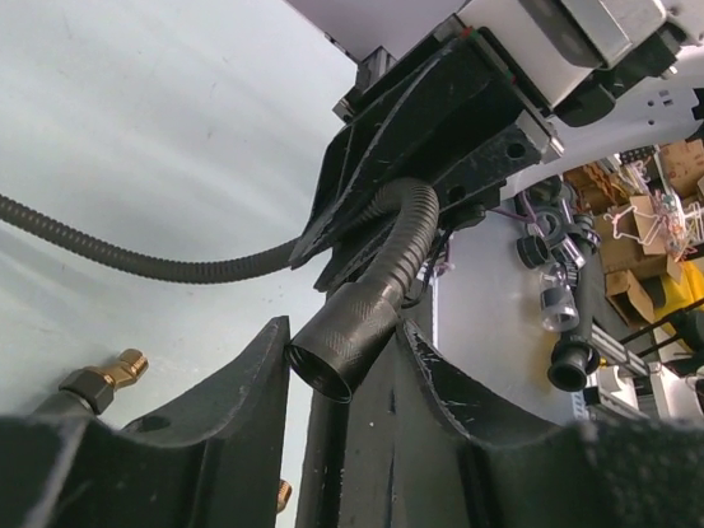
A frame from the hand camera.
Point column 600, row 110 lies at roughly 31.6 centimetres from the camera.
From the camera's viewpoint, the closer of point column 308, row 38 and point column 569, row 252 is point column 308, row 38.
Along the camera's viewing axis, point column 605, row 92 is 30.3 centimetres out.
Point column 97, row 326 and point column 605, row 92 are 36.7 centimetres apart.
